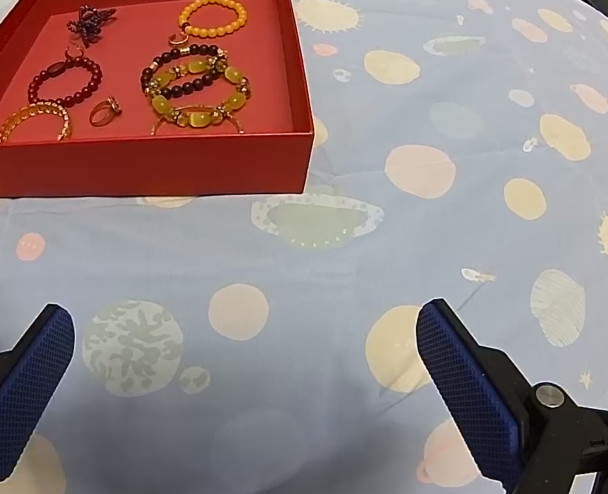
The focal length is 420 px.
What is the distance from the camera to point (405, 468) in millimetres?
177

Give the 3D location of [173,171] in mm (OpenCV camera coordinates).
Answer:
(-70, -40, 218)

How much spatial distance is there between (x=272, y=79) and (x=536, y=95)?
23.6cm

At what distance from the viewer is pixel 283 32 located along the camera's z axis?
1.011ft

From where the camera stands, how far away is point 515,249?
24.2 centimetres

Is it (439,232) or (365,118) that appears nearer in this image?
(439,232)

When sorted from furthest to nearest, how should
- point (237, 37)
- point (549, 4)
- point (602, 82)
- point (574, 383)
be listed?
1. point (549, 4)
2. point (602, 82)
3. point (237, 37)
4. point (574, 383)

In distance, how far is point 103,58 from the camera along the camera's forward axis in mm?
298

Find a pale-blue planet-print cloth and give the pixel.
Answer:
(449, 209)

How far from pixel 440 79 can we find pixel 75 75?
0.981 feet

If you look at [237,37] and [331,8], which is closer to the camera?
[237,37]

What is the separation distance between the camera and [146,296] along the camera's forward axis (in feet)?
0.681

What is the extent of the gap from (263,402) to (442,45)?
329mm

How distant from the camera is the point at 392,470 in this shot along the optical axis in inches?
6.95

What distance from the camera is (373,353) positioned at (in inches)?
8.07

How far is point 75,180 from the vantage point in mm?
215

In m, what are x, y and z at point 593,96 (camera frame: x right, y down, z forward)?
(0.298, -0.136, 0.337)

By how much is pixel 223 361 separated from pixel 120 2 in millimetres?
350
